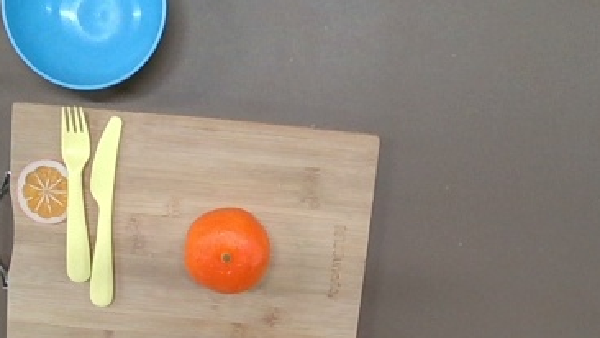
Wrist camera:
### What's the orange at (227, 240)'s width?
I'd put it at 7.0 centimeters.

